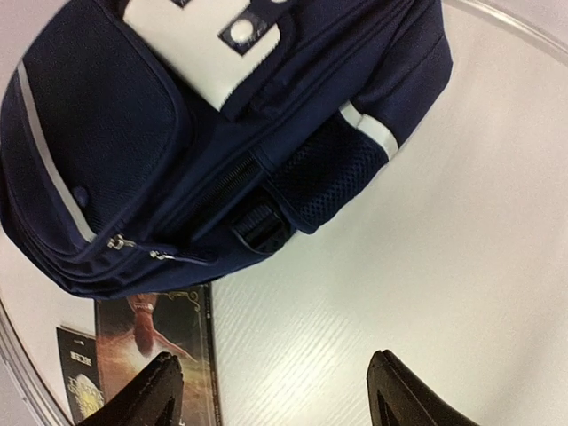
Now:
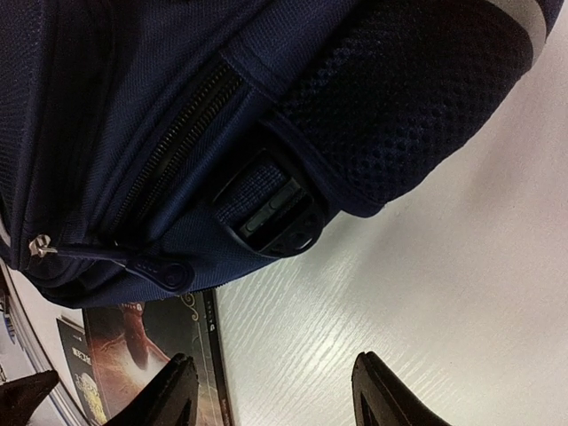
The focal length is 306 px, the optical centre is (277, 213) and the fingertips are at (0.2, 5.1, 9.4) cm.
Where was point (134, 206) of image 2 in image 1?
[188, 223]
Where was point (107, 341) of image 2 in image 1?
[116, 337]
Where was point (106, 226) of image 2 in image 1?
[169, 230]
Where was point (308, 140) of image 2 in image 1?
[282, 194]
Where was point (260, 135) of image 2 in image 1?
[260, 191]
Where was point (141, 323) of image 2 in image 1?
[151, 319]
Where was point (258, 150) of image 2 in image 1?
[259, 198]
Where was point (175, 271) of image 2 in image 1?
[209, 253]
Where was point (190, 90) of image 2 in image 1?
[233, 165]
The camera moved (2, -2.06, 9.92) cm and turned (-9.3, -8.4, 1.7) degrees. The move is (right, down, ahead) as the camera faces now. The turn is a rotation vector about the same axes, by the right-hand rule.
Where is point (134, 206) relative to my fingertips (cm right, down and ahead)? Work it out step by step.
Same point in image 1: (188, 223)
Lens distortion: large, but it mostly cancels out here
With the camera's turn undone = (188, 223) rotated by (9.3, 8.4, -1.7) degrees = (234, 175)
Parallax in x = 234 − 134 = 100 px
Pixels from centre = 234 − 277 = -43 px
Depth = (focal length × move right − pixels from centre × move ahead) ÷ parallax = (306 × 2 − (-43) × 9.92) ÷ 100 = (612 − (-426.56)) ÷ 100 = 1038.56 ÷ 100 = 10.4 cm
Right of the camera ≈ -5.3 cm
Down from the camera ≈ -0.3 cm
From the fingertips = (right, down, depth) − fingertips = (-5.3, -0.3, 10.4) − (0.2, 5.1, 9.4) = (-5.5, -5.4, 1.0) cm
Is that point where the fingertips would close? no
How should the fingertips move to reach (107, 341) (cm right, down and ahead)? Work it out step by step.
Same point in image 1: (116, 337)
Lens distortion: large, but it mostly cancels out here
With the camera's turn undone = (116, 337) rotated by (9.3, 8.4, -1.7) degrees = (178, 280)
Parallax in x = 178 − 107 = 71 px
Pixels from centre = 178 − 277 = -99 px
Depth = (focal length × move right − pixels from centre × move ahead) ÷ parallax = (306 × 2 − (-99) × 9.92) ÷ 71 = (612 − (-982.08)) ÷ 71 = 1594.08 ÷ 71 = 22.5 cm
Right of the camera ≈ -15.0 cm
Down from the camera ≈ 11.1 cm
From the fingertips = (right, down, depth) − fingertips = (-15.0, 11.1, 22.5) − (0.2, 5.1, 9.4) = (-15.2, 6.0, 13.1) cm
Is that point where the fingertips would close? no
